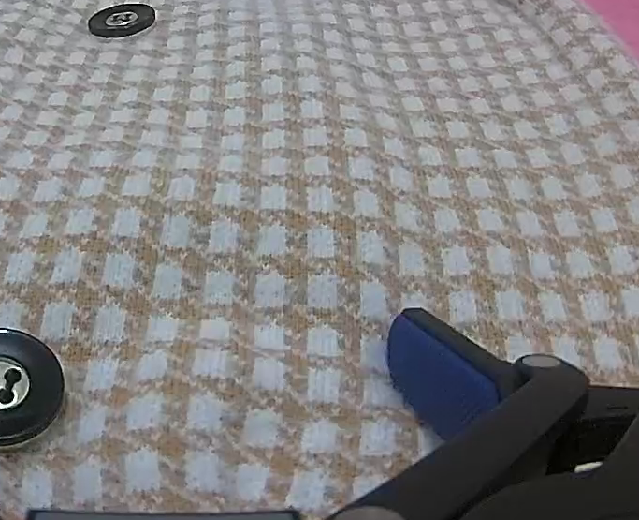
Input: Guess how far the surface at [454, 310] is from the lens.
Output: Seen from the camera, the surface at [454, 310] lies at a depth of 160 mm.
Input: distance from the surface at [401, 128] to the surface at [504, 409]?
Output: The surface at [401, 128] and the surface at [504, 409] are 134 mm apart.
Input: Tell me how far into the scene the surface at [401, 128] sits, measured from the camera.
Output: From the lens, the surface at [401, 128] is about 207 mm away.
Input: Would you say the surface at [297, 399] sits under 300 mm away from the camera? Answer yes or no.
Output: yes
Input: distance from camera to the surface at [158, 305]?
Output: From the viewpoint of this photo, the surface at [158, 305] is 155 mm away.
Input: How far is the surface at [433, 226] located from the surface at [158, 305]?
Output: The surface at [433, 226] and the surface at [158, 305] sit about 71 mm from each other.
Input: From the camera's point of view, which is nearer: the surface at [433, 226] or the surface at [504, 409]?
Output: Of the surface at [433, 226] and the surface at [504, 409], the shallower in depth is the surface at [504, 409].
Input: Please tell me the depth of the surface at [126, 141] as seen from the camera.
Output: The estimated depth of the surface at [126, 141] from the camera is 193 mm.
